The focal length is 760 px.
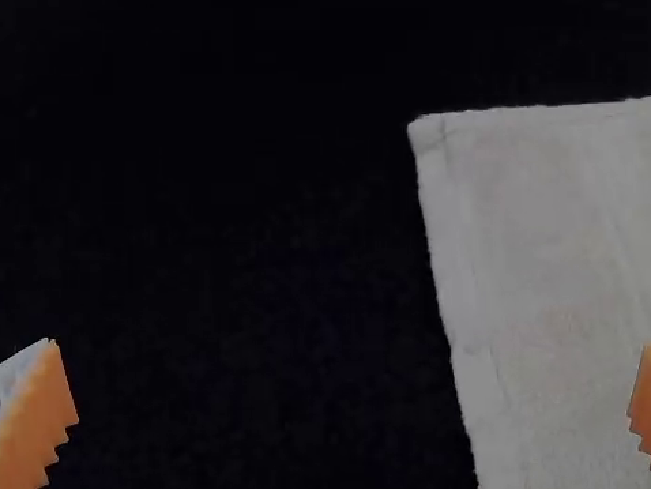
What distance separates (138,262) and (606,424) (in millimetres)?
166

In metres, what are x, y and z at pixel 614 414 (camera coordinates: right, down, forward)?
(0.088, 0.052, 0.210)

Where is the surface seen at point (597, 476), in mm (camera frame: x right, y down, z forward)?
(80, 69, 200)

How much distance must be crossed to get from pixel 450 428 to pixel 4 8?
31.3cm

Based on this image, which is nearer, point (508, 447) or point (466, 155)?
point (508, 447)

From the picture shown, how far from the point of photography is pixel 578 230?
0.809 ft

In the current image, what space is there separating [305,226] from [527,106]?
0.325 feet

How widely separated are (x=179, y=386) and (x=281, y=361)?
3.4 centimetres

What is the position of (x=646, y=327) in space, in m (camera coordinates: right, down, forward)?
(0.104, 0.027, 0.224)

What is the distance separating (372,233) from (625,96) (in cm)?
12.1

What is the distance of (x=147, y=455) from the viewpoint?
21.8 centimetres

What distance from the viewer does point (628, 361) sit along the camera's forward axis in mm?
219

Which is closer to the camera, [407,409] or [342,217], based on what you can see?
[407,409]

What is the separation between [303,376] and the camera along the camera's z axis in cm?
22.9

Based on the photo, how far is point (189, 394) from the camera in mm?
228

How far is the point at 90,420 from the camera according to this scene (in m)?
0.226

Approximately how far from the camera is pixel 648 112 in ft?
0.888

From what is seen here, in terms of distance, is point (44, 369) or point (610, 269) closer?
point (44, 369)

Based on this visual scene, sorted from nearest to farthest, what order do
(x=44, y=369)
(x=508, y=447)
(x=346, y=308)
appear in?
(x=44, y=369), (x=508, y=447), (x=346, y=308)

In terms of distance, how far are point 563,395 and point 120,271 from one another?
154 mm

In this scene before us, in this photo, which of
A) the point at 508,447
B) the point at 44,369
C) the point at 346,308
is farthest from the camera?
the point at 346,308

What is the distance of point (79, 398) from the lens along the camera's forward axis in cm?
23.0

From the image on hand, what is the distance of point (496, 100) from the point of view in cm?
28.1
